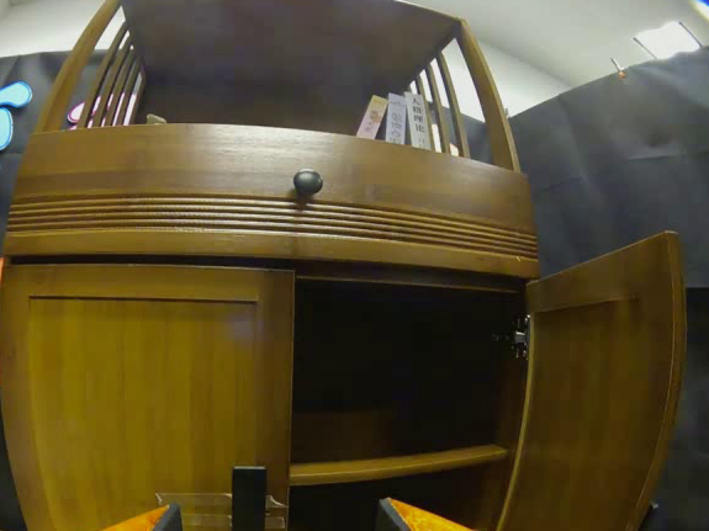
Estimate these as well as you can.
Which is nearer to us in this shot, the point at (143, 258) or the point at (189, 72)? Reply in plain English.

The closer one is the point at (143, 258).

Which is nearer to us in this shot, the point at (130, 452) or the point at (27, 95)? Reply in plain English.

The closer one is the point at (130, 452).

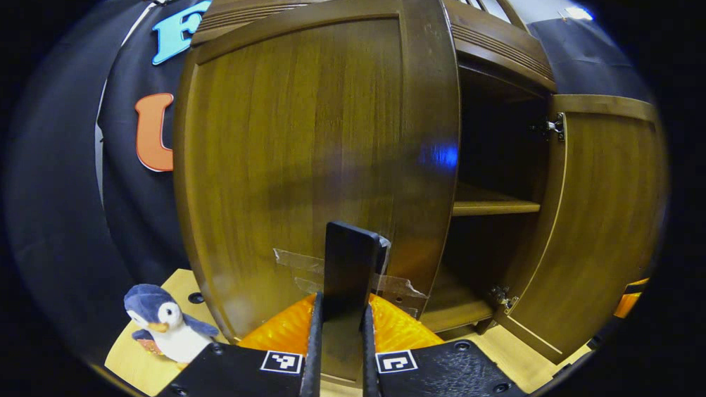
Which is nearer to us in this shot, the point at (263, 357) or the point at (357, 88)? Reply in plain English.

The closer one is the point at (263, 357).

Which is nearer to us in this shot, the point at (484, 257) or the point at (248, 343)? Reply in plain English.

The closer one is the point at (248, 343).

